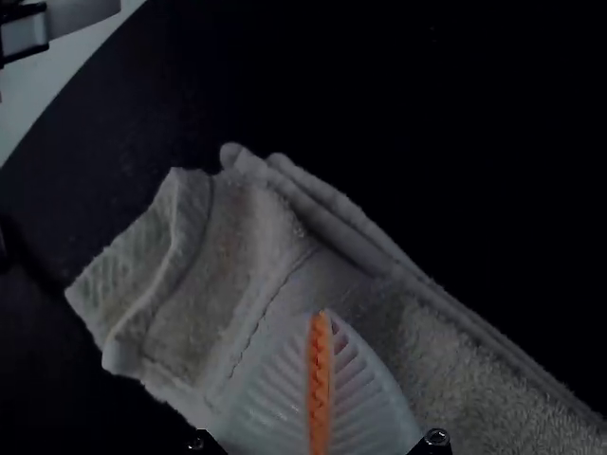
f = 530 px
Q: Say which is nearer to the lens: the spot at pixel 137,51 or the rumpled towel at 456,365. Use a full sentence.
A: Of the spot at pixel 137,51 and the rumpled towel at 456,365, the lower depth value goes to the rumpled towel at 456,365.
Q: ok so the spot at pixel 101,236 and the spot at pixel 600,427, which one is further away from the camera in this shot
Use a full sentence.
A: Measured from the camera, the farther of the spot at pixel 101,236 and the spot at pixel 600,427 is the spot at pixel 101,236.
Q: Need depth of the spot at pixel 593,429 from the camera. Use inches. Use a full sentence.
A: The estimated depth of the spot at pixel 593,429 from the camera is 6 in.
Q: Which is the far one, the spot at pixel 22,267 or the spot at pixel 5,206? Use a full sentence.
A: Of the pair the spot at pixel 22,267 and the spot at pixel 5,206, the one farther out is the spot at pixel 5,206.
